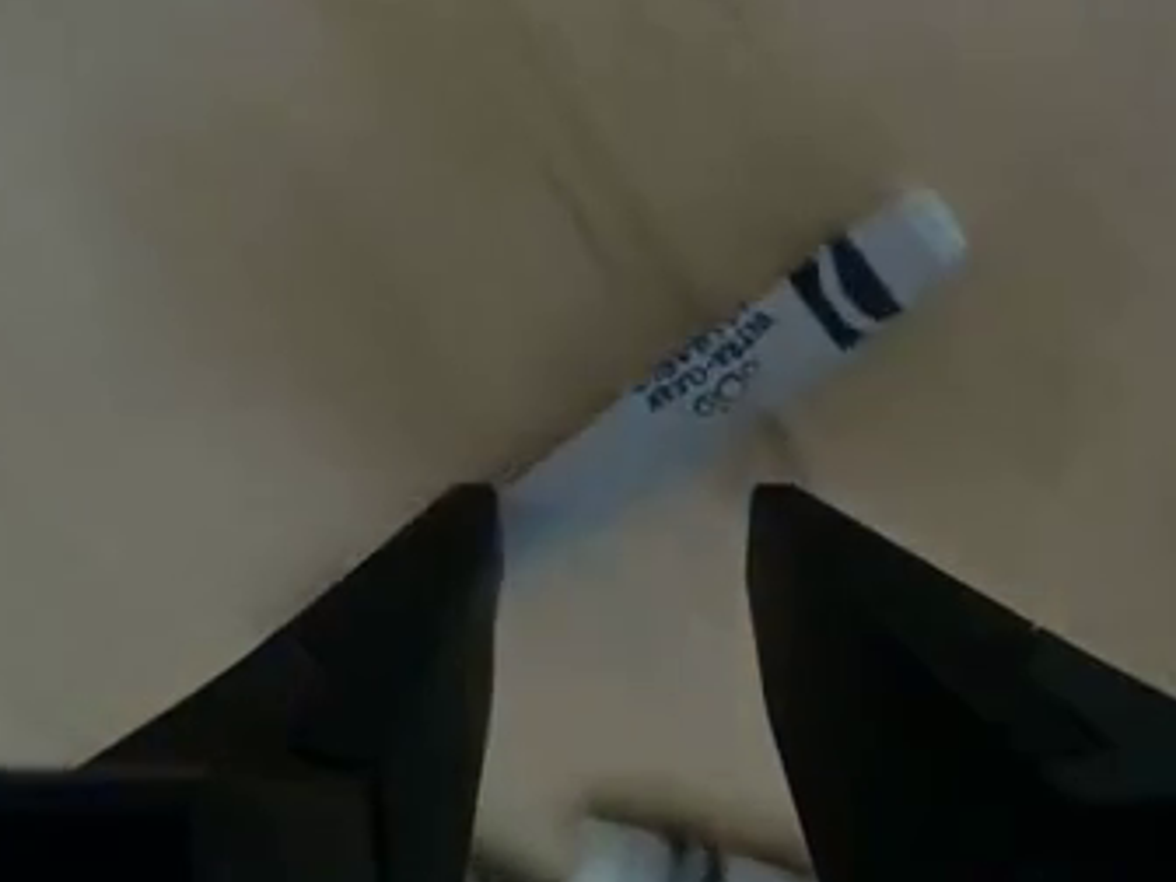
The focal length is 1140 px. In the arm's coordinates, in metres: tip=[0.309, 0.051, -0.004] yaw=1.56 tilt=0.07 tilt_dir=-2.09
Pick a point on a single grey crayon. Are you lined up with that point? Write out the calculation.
Single grey crayon: pixel (768, 351)
Where the gripper would land: (630, 487)
Offset right in the image ≈ 0.013 m
Offset up in the image ≈ 0.015 m
Image right, in the arm's axes = (cos(yaw), sin(yaw)) = (cos(1.56), sin(1.56)) = (0.011, 1.000)
Image up, in the arm's axes = (-sin(yaw), cos(yaw)) = (-1.000, 0.011)
Move = offset right × image right + offset up × image up = 0.013 × (0.011, 1.000) + 0.015 × (-1.000, 0.011) = (-0.015, 0.013) m
Target = tip + move = (0.309, 0.051) + (-0.015, 0.013) = (0.294, 0.064) m
Distance to move = √((-0.015)² + 0.013²) = 0.01985 m
Lined up (within 0.02 m)? 0.01985 < 0.02, so yes
